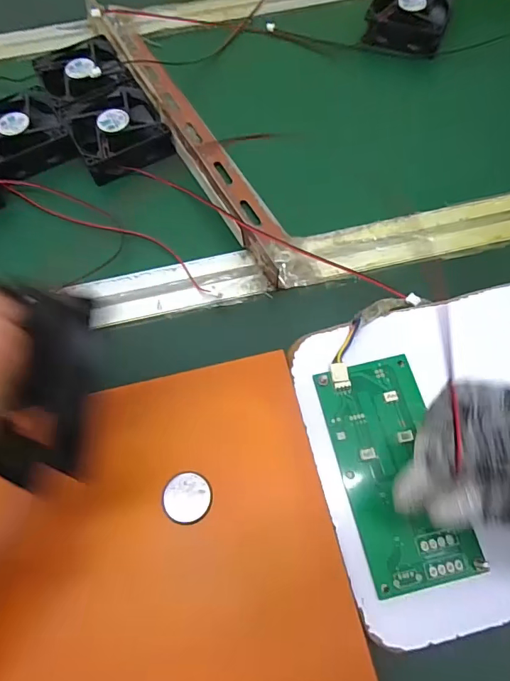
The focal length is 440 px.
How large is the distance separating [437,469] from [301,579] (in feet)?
0.369

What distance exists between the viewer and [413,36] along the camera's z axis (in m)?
0.454

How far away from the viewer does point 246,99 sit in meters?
0.506

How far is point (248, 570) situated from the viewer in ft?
0.859

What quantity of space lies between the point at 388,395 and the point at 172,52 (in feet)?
1.385

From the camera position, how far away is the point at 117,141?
39.6 centimetres

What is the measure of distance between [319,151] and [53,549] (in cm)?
50.7

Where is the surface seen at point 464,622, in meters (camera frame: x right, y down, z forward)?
(0.116, 0.156, 0.246)

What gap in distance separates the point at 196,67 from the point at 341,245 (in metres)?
0.270

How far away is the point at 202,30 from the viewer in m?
0.491

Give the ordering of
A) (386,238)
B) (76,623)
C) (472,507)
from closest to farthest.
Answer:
(472,507)
(76,623)
(386,238)

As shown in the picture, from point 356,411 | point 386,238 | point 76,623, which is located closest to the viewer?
point 76,623

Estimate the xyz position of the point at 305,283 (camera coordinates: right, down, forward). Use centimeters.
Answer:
(4.0, -4.5, 35.1)

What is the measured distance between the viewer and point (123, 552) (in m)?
0.249

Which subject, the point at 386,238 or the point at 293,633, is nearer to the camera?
the point at 293,633

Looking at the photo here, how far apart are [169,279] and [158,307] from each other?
0.091 feet

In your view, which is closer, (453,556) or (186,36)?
(453,556)

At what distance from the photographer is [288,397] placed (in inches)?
11.63

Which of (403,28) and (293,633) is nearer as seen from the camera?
(293,633)

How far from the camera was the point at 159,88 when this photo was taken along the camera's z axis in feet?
1.466

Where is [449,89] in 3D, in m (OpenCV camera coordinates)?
(0.229, -0.295, 0.522)

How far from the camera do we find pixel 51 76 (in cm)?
42.5

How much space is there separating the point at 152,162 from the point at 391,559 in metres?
0.376
